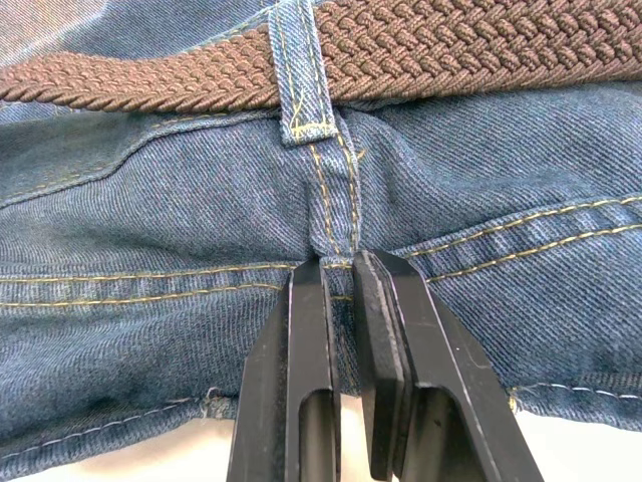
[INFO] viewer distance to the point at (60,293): 11.0cm
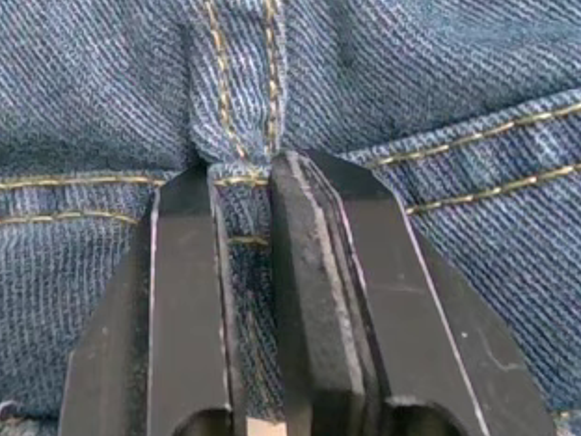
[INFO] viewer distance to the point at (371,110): 9.9cm
